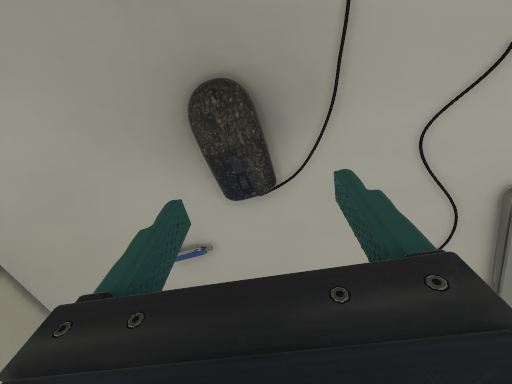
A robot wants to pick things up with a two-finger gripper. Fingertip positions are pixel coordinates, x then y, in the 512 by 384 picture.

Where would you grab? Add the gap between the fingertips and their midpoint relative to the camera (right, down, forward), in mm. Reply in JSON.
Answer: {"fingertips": [[196, 154], [276, 128]], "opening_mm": 78, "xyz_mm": [-19, -46, 224]}

